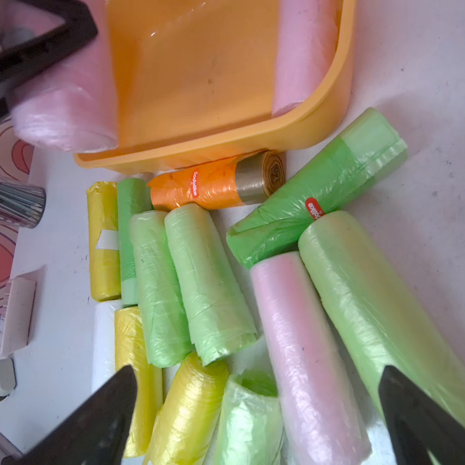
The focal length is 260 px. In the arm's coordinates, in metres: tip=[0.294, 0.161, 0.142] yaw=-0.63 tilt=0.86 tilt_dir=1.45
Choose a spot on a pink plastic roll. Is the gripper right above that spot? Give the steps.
Pink plastic roll: pixel (325, 428)
Where the gripper would land: (330, 346)
Offset right in the picture ≈ -0.004 m
Offset up in the picture ≈ -0.044 m
Picture right, in the arm's axes = (cos(yaw), sin(yaw)) = (cos(-0.63), sin(-0.63)) = (0.808, -0.589)
Picture up, in the arm's axes = (-sin(yaw), cos(yaw)) = (0.589, 0.808)
Move = offset right · picture right + offset up · picture up = -0.004 · (0.808, -0.589) + (-0.044) · (0.589, 0.808) = (-0.029, -0.033) m
Goal = tip + move = (0.294, 0.161) + (-0.029, -0.033) = (0.265, 0.128) m
Distance to move = √((-0.029)² + (-0.033)²) = 0.044 m
Lined up (within 0.02 m)? 0.044 ≥ 0.02, so no
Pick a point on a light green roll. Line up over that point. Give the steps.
Light green roll: pixel (387, 330)
Where the gripper would land: (330, 346)
Offset right in the picture ≈ 0.037 m
Offset up in the picture ≈ 0.012 m
Picture right, in the arm's axes = (cos(yaw), sin(yaw)) = (cos(-0.63), sin(-0.63)) = (0.808, -0.589)
Picture up, in the arm's axes = (-sin(yaw), cos(yaw)) = (0.589, 0.808)
Move = offset right · picture right + offset up · picture up = 0.037 · (0.808, -0.589) + 0.012 · (0.589, 0.808) = (0.037, -0.012) m
Goal = tip + move = (0.294, 0.161) + (0.037, -0.012) = (0.331, 0.149) m
Distance to move = √(0.037² + (-0.012)²) = 0.039 m
Lined up already (within 0.02 m)? 0.039 ≥ 0.02, so no
